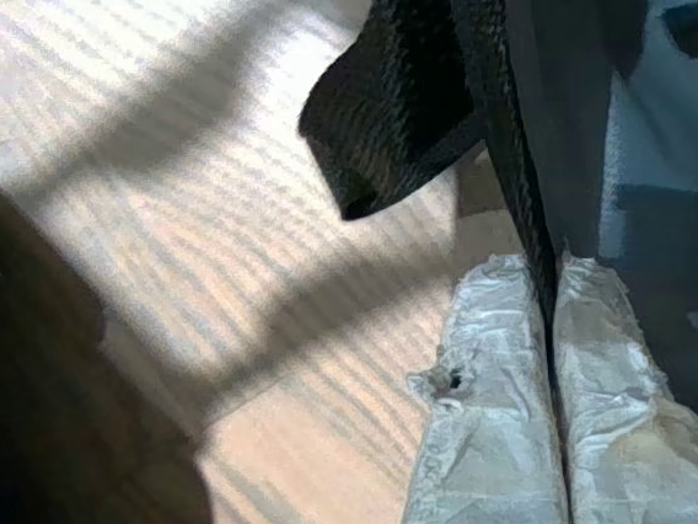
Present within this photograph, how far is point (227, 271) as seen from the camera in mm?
336

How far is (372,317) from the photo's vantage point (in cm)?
32.3

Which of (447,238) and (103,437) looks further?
(103,437)

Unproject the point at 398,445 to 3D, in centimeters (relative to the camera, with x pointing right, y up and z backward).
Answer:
(2.2, -8.1, -34.5)

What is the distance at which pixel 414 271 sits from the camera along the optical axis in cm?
30.9

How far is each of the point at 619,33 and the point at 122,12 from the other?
180mm

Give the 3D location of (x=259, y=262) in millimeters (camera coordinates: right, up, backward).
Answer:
(-35, -1, -330)

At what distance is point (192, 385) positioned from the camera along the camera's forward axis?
1.201 feet

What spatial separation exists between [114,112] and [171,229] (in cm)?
4.9

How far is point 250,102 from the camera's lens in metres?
0.304

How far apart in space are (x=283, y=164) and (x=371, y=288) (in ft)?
0.191

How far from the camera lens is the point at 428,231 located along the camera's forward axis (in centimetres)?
30.1

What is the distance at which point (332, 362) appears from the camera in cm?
33.8

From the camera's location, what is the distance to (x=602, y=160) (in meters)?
0.233

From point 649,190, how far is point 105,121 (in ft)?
0.684

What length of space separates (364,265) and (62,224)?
131 mm

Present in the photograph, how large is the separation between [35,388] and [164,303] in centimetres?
8.8

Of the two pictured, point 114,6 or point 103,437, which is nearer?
point 114,6

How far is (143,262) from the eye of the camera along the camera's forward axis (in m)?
0.348

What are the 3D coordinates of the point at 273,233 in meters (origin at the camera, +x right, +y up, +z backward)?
(-0.029, 0.011, -0.322)
